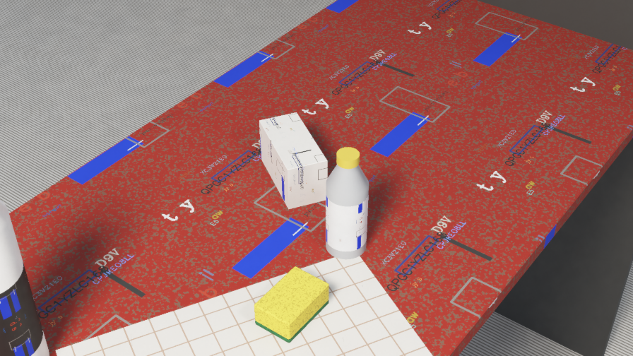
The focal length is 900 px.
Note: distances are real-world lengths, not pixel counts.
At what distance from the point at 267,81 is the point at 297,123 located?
0.837ft

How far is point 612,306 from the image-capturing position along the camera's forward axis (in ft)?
6.668

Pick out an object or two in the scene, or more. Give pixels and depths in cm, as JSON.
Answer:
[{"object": "box", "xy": [293, 160], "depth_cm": 129.6}, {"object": "sponge", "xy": [292, 304], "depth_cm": 113.0}, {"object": "bottle", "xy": [346, 206], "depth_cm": 118.4}]

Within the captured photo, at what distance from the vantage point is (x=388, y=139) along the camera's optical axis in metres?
1.463

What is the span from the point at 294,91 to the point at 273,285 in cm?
47.3

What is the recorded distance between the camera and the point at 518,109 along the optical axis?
1.528 metres

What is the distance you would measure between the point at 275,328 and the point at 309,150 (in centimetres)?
30.0

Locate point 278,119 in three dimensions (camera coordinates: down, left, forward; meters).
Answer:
(-0.089, 0.058, 1.376)

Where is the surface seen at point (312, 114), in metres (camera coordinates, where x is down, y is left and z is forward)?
(-0.108, 0.007, 1.520)

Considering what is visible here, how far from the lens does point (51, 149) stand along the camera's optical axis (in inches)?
111.12

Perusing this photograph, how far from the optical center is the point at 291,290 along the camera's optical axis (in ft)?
3.765

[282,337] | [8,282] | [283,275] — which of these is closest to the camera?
[8,282]

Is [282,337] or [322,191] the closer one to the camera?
[282,337]

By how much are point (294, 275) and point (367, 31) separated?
27.99 inches

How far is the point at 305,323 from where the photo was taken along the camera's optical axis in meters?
1.145

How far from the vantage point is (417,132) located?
4.848 ft

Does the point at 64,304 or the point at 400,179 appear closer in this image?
the point at 64,304

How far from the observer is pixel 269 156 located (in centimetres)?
136.5
